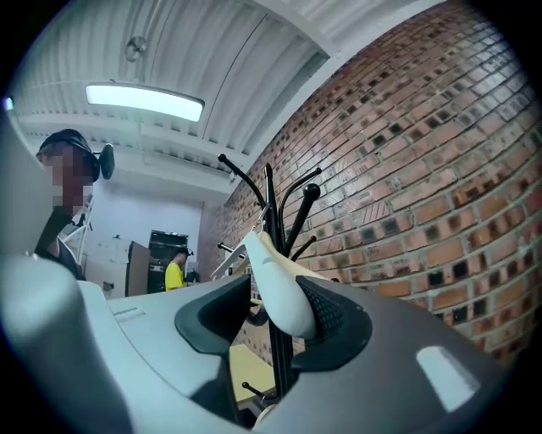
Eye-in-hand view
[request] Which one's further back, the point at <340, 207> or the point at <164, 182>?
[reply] the point at <164, 182>
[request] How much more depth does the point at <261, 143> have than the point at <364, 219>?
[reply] approx. 0.89 m
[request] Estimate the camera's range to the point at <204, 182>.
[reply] approx. 1.72 m
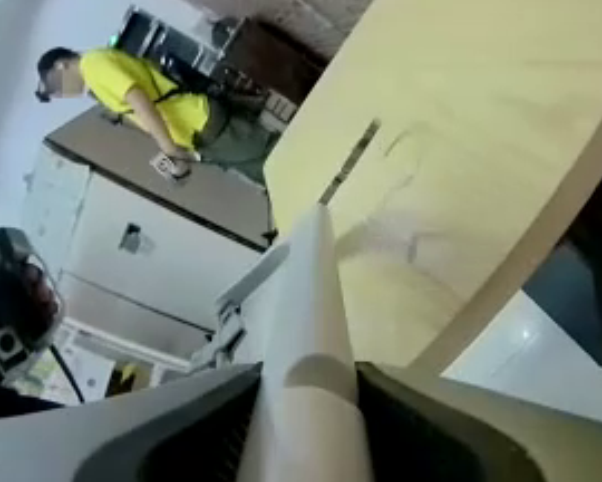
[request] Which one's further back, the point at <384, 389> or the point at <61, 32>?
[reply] the point at <61, 32>
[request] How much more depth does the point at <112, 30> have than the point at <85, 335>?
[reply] approx. 2.75 m
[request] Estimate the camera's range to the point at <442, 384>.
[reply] approx. 0.09 m
